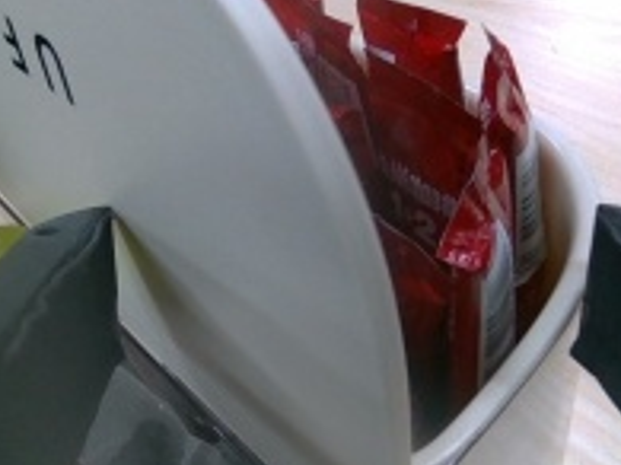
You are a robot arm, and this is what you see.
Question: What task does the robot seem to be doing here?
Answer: It looks like it's opening or closing a container, but one frame doesn't show which.

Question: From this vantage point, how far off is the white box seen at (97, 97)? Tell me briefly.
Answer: That's 6.9 centimeters.

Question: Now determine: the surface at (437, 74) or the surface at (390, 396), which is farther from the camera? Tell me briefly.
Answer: The surface at (437, 74) is more distant.

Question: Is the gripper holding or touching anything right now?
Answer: The left finger looks to be against a white panel or lid with dark lettering, though a firm grip isn't clear.

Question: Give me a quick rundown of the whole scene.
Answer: A white container with rounded edges sits on a light wood-look surface, with several shiny red packets standing inside it. A big white panel, likely its lid, is tilted up in front with some dark lettering at the top left. Dark gripper fingers show at the left and right edges.

